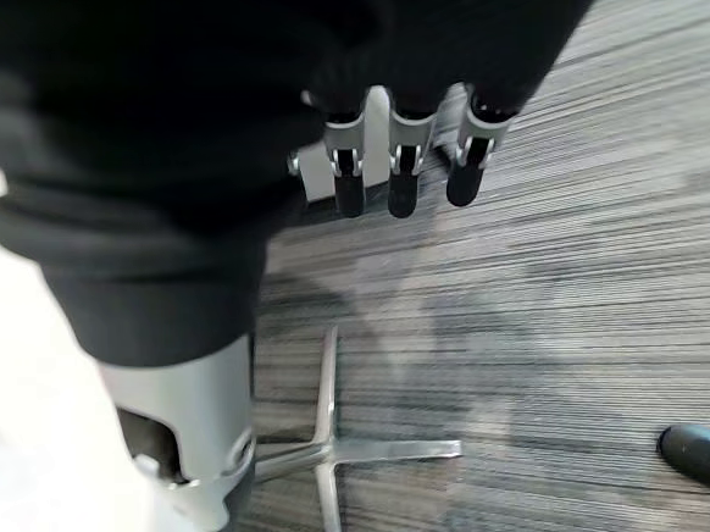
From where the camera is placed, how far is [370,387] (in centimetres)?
70.0

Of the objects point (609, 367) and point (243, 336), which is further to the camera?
point (609, 367)

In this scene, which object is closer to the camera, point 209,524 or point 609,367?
point 209,524

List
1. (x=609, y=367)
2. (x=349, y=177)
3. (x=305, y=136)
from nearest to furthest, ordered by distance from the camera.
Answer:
(x=305, y=136)
(x=349, y=177)
(x=609, y=367)

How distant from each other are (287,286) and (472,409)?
462 mm

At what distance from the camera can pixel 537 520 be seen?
0.538 metres

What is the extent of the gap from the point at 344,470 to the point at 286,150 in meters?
0.723

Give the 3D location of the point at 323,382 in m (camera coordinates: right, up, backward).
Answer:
(-0.058, -0.221, -0.715)

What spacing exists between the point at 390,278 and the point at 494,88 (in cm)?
67.4

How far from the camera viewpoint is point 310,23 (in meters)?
0.053

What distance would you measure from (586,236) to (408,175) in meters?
0.574

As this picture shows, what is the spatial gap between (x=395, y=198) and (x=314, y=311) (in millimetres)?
653

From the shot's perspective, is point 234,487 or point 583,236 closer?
point 234,487

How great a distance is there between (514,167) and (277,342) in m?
0.580

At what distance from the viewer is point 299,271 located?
0.862 meters

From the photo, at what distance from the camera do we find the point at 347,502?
0.658m

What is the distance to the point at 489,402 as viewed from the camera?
23.95 inches

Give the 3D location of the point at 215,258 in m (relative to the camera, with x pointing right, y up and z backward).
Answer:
(-0.022, 0.001, -0.059)

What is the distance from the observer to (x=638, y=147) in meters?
0.638

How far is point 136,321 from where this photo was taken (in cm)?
5.9

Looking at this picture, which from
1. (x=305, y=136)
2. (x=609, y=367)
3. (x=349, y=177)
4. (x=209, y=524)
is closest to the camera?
(x=305, y=136)

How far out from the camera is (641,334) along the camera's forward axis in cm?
55.3

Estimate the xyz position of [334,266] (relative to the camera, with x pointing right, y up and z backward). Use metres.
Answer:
(-0.042, -0.001, -0.817)
